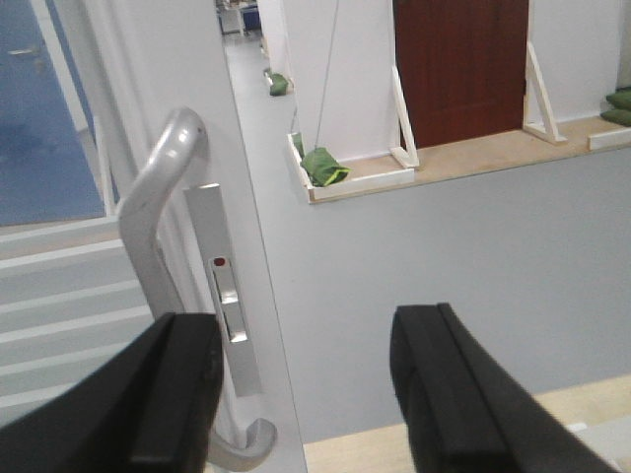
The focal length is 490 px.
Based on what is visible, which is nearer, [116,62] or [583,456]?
[583,456]

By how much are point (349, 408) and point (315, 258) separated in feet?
2.923

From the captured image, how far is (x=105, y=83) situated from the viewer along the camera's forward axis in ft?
1.179

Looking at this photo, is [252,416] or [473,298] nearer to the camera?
[252,416]

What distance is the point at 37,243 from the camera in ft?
1.358

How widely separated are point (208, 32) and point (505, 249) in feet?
6.318

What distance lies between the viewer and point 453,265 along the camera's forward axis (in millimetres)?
1976

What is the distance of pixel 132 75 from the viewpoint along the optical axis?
1.115ft

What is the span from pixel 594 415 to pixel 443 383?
4.775 feet

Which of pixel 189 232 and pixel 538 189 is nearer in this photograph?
pixel 189 232

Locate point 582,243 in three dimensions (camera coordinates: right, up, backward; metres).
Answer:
(1.111, -0.119, -1.967)

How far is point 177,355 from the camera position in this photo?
0.103m

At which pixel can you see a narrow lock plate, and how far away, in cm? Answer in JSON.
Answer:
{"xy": [229, 297], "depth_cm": 41.4}

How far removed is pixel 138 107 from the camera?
0.351 m

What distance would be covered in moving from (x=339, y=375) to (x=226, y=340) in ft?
3.843

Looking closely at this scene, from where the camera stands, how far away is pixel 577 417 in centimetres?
126.0

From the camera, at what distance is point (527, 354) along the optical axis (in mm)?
1497

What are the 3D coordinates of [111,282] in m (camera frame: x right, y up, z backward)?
(-0.175, -0.062, -0.446)
